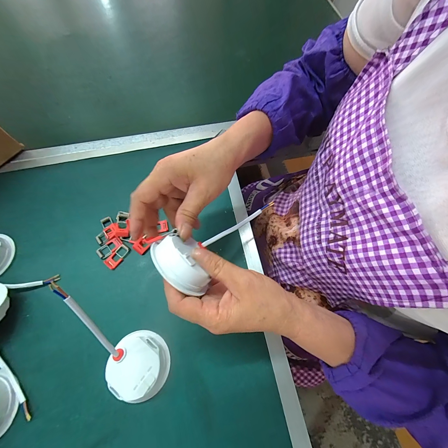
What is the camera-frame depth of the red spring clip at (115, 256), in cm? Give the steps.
Opposite edges: (125, 245), (107, 267)
Actual size across the line of sight ≈ 4.1 cm
Apparent size = √((125 - 107)² + (267 - 245)²) = 28 px
Focal length ≈ 220 px
Distance = focal length × actual size / apparent size = 220 × 4.1 / 28 = 32.2 cm
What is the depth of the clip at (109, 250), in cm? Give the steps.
Opposite edges: (98, 256), (121, 241)
Actual size across the line of sight ≈ 4.1 cm
Apparent size = √((121 - 98)² + (256 - 241)²) = 27 px
Distance = focal length × actual size / apparent size = 220 × 4.1 / 27 = 33.4 cm
